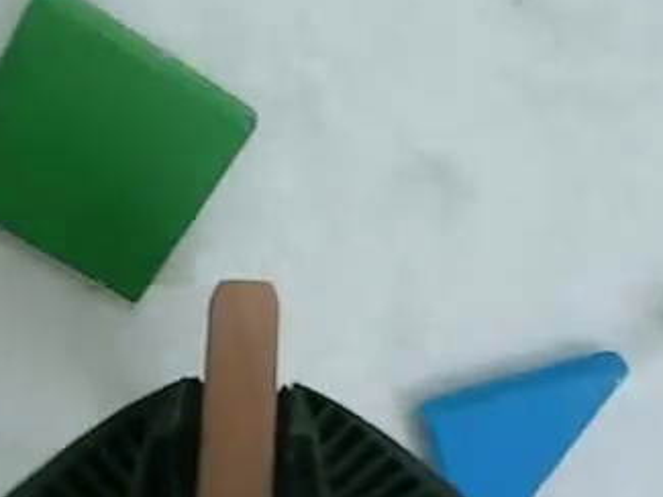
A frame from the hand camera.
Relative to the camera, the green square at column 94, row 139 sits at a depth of 0.132 meters.
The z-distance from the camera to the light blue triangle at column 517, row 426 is 0.159 meters.
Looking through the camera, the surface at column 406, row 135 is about 0.143 meters away.
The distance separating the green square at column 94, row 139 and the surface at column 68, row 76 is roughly 0.010 meters.
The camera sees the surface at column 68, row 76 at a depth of 0.128 meters.
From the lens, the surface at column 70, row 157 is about 0.133 meters away.
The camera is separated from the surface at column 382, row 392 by 0.162 meters.
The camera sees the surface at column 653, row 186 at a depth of 0.149 meters.
